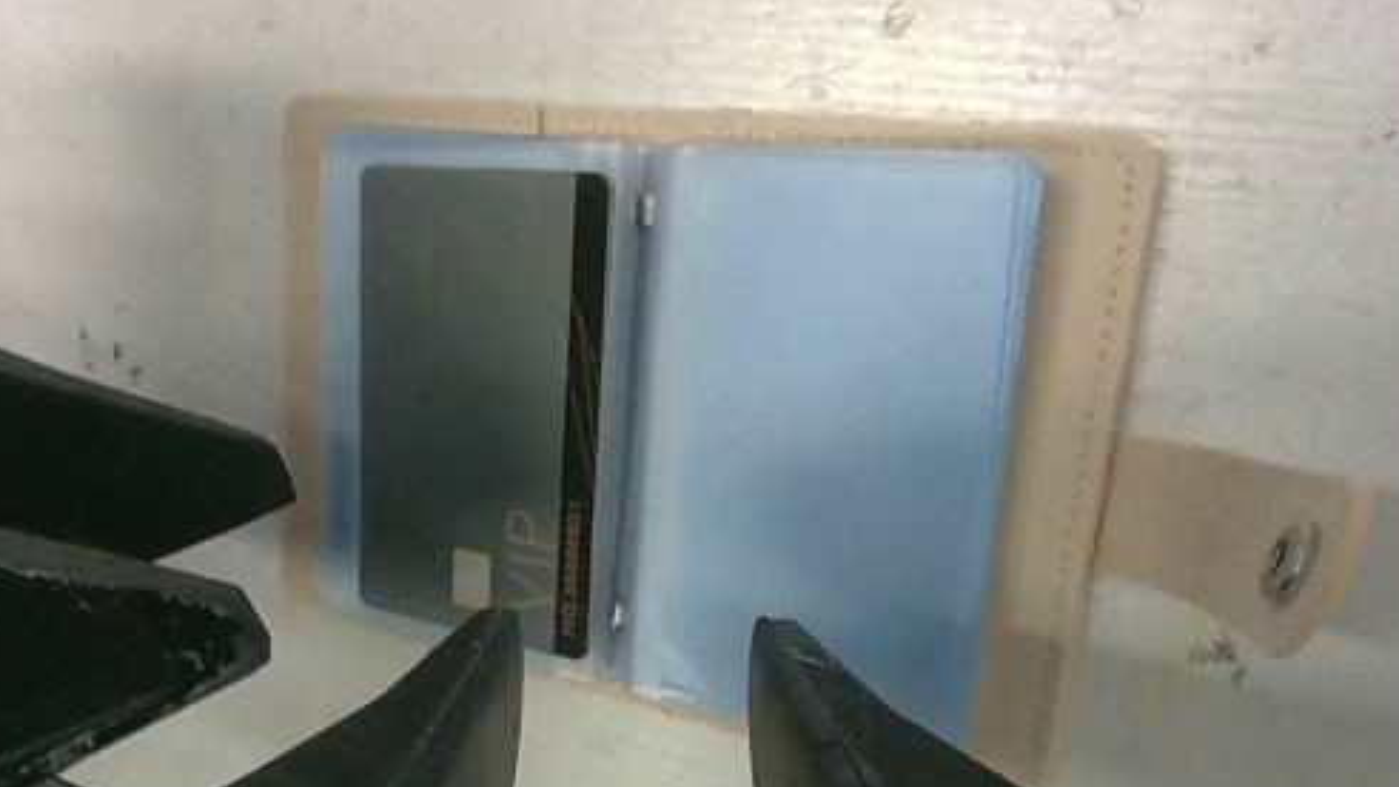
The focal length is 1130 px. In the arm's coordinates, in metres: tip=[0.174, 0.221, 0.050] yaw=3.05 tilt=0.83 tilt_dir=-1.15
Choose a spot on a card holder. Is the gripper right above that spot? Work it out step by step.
Card holder: pixel (836, 414)
Where the gripper would land: (754, 571)
Offset right in the image ≈ 0.013 m
Offset up in the image ≈ 0.026 m
Image right, in the arm's axes = (cos(yaw), sin(yaw)) = (cos(3.05), sin(3.05)) = (-0.996, 0.091)
Image up, in the arm's axes = (-sin(yaw), cos(yaw)) = (-0.091, -0.996)
Move = offset right × image right + offset up × image up = 0.013 × (-0.996, 0.091) + 0.026 × (-0.091, -0.996) = (-0.015, -0.025) m
Target = tip + move = (0.174, 0.221) + (-0.015, -0.025) = (0.159, 0.196) m
Distance to move = √((-0.015)² + (-0.025)²) = 0.029 m
Lined up (within 0.02 m)? 0.029 ≥ 0.02, so no
